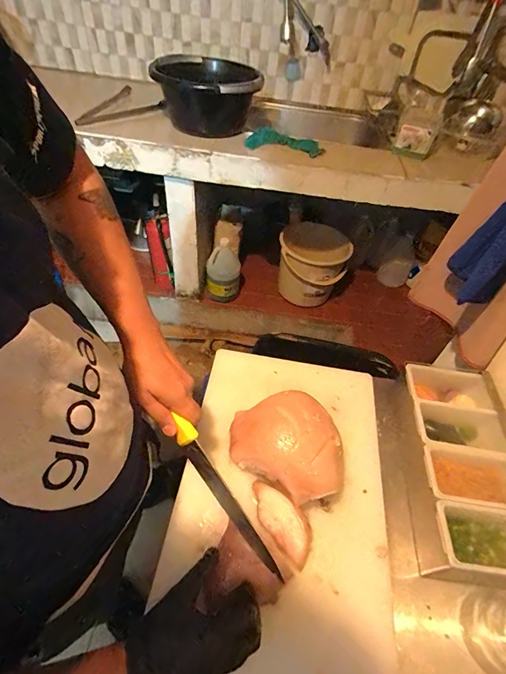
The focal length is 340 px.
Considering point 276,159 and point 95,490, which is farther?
point 276,159

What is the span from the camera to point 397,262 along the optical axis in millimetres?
1612

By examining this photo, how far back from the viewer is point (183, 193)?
1.154 meters

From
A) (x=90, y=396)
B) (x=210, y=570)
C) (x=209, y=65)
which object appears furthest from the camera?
(x=209, y=65)

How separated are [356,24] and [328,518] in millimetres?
1619

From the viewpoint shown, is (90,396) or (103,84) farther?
(103,84)

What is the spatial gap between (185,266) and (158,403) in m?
1.033

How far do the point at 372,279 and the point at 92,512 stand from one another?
1.638 metres

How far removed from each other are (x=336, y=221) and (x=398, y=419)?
46.88 inches

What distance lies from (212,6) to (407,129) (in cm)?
87.2

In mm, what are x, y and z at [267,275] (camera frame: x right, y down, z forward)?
(77, -323, 1803)

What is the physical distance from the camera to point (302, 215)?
161.1 centimetres

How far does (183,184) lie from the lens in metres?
1.128

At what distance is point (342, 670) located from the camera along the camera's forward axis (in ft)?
1.242

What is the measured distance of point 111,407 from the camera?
0.307 metres

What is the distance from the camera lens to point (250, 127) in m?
1.176

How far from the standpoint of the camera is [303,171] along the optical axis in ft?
3.505

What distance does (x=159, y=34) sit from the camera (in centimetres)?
130.6

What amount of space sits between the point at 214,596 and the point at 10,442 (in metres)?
0.308

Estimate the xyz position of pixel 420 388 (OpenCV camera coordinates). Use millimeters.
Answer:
(300, 93, 609)

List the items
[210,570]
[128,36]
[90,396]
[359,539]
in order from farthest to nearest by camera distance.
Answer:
[128,36] → [359,539] → [210,570] → [90,396]

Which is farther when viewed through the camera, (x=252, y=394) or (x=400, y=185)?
(x=400, y=185)

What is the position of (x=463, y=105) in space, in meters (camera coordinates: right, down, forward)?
(0.705, -0.778, 1.143)
